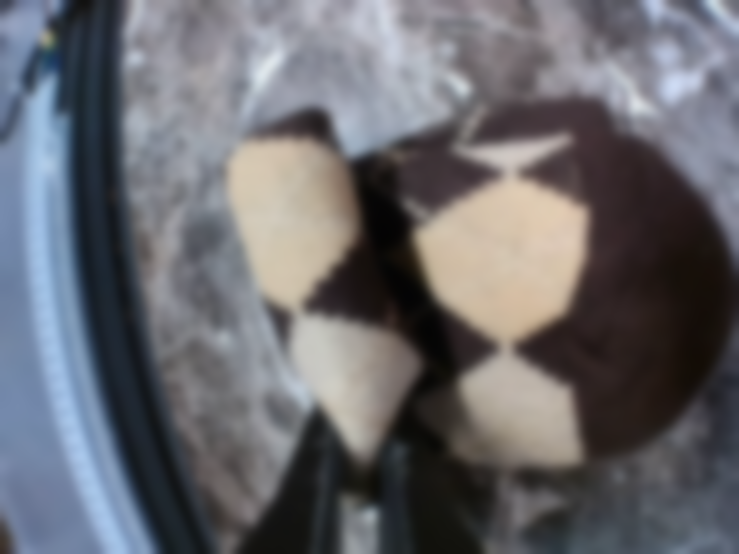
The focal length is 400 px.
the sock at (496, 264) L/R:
right
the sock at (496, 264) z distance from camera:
7 cm
